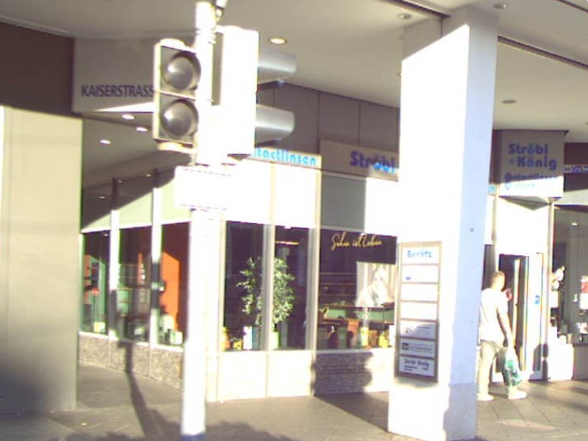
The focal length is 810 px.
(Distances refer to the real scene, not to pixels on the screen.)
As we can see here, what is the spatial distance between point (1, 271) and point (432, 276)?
4.60m

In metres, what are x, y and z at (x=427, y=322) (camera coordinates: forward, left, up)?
(7.98, -1.34, -0.98)

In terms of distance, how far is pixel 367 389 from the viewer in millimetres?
11501

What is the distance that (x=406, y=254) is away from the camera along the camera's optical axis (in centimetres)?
826

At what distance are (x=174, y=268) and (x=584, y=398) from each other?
21.5 feet

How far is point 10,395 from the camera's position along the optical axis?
874 cm

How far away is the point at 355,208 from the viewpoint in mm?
11691

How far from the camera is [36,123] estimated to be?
29.9 ft

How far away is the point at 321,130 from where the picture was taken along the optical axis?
11386 mm

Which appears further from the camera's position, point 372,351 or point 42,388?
point 372,351

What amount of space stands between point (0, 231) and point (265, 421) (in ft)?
11.3

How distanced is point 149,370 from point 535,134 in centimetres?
724

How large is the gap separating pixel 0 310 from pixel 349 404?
419cm

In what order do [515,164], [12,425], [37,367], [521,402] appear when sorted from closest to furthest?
[12,425], [37,367], [521,402], [515,164]

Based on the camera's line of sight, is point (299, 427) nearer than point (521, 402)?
Yes

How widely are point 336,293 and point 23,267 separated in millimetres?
10698

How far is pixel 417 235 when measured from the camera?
26.8ft

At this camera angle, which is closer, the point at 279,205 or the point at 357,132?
the point at 279,205

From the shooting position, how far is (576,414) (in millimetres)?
9706

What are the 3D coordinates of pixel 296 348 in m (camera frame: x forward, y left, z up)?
(10.95, -0.04, -1.70)

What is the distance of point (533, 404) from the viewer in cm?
1046

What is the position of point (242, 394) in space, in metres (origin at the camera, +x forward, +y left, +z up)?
(10.36, 0.67, -2.18)

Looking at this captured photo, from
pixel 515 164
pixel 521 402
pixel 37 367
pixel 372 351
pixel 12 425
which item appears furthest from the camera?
pixel 515 164
